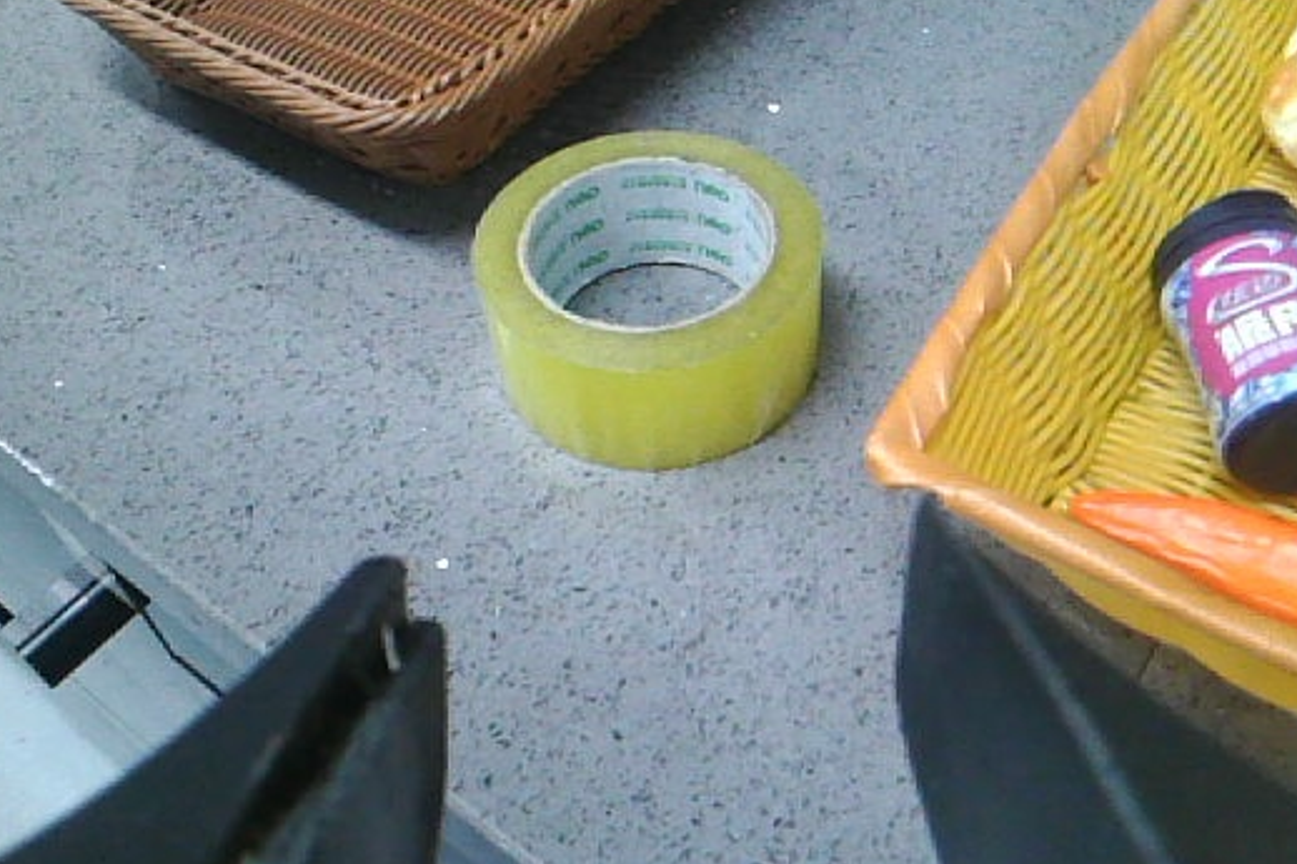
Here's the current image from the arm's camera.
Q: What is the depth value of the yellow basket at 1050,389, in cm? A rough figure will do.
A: 35 cm
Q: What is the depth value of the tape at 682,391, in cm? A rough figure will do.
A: 36 cm
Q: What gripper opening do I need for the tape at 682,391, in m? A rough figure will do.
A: 0.10 m
